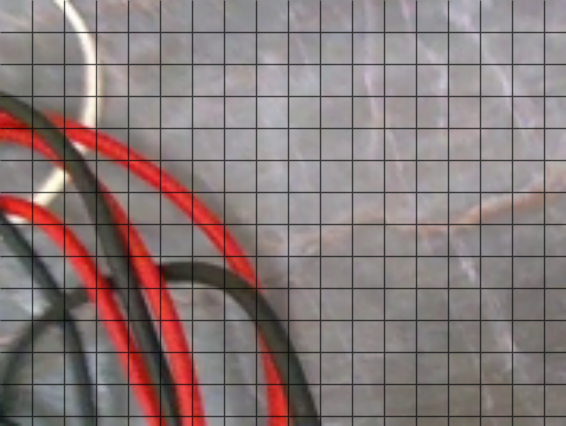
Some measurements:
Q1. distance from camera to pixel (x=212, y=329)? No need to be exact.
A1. 13 cm

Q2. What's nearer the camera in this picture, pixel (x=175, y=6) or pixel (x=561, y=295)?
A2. pixel (x=561, y=295)

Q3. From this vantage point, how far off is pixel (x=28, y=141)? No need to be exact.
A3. 14 cm

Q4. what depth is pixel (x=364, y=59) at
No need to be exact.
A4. 13 cm

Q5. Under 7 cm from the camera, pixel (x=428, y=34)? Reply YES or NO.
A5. NO

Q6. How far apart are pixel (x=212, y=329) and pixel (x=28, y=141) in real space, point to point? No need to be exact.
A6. 5 cm

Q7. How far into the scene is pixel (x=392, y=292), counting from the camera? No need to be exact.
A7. 12 cm

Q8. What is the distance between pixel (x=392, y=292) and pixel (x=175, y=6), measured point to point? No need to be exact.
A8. 6 cm

